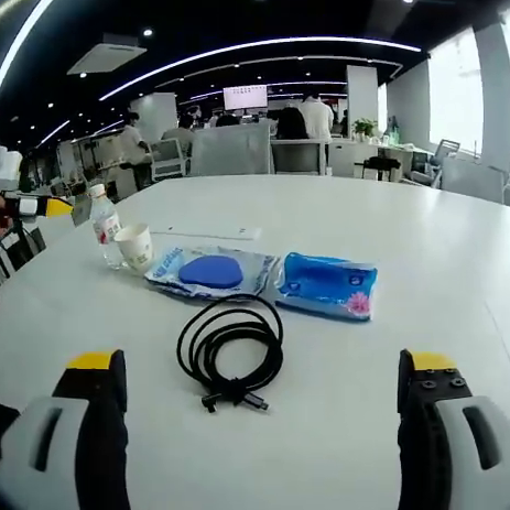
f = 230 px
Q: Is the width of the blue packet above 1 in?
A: yes
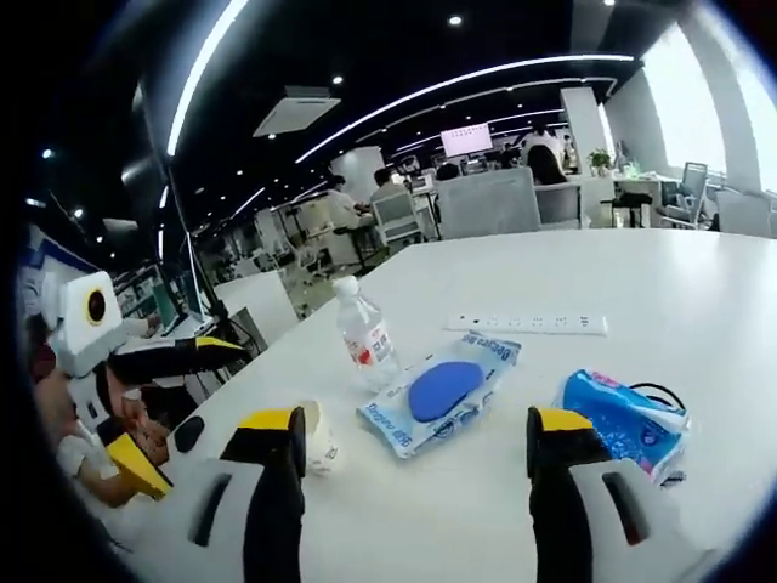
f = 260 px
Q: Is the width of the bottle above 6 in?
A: no
